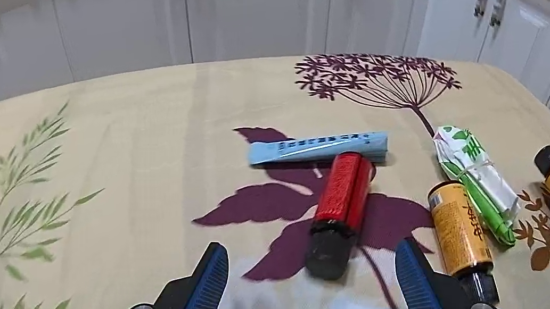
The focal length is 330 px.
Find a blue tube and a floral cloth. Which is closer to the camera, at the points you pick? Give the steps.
Blue tube: pixel (370, 146), depth ≈ 19.9 cm
Floral cloth: pixel (65, 201), depth ≈ 16.5 cm
Compare the depths: 16.5 < 19.9
Closer to the camera: floral cloth
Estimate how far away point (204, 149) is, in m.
0.208
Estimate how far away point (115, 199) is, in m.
0.171
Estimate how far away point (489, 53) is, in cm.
75.3
